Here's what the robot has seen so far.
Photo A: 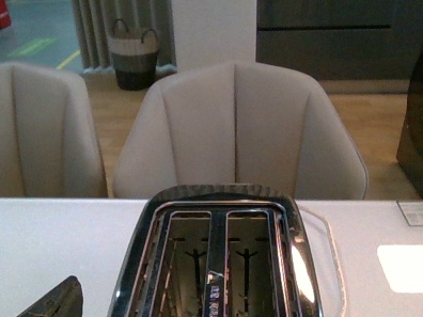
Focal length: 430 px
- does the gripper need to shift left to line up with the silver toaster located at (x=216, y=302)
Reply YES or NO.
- YES
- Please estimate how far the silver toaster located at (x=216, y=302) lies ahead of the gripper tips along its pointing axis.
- 15.4 centimeters
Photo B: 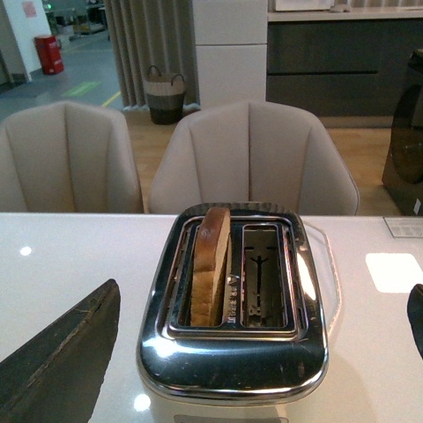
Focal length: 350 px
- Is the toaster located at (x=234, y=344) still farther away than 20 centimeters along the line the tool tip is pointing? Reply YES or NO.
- NO
